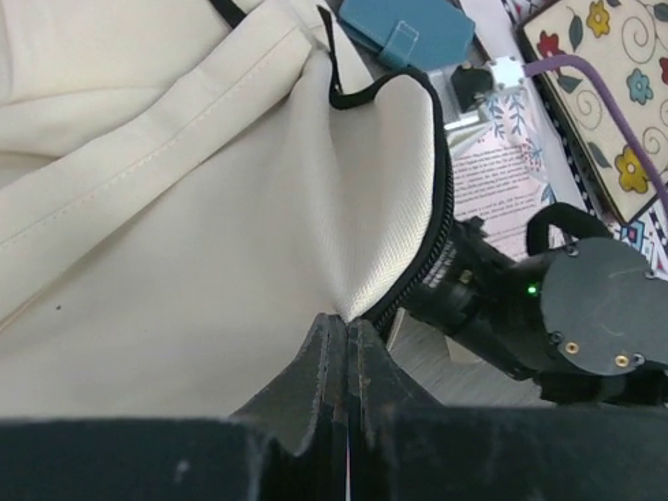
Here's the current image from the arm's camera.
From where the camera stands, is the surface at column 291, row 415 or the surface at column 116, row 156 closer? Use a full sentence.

Looking at the surface at column 291, row 415 and the surface at column 116, row 156, what sits nearer the lens is the surface at column 291, row 415.

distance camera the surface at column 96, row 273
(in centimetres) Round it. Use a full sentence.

From the viewpoint of this photo, the surface at column 96, row 273 is 29cm away.

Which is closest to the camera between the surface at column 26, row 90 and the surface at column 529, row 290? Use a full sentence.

Of the surface at column 26, row 90 and the surface at column 529, row 290, nearest the camera position is the surface at column 529, row 290.

